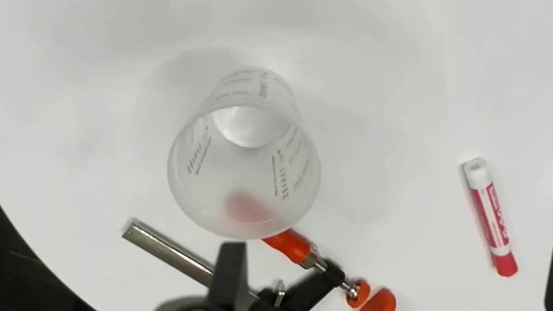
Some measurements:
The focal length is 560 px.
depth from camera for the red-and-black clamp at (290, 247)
0.469 m

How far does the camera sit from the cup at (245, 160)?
0.447 m

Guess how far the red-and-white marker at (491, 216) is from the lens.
0.459 m

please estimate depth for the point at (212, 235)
0.482 m

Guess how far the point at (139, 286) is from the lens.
0.505 m

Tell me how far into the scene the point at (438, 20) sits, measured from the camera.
0.406 m

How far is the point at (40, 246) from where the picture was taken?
0.483 m

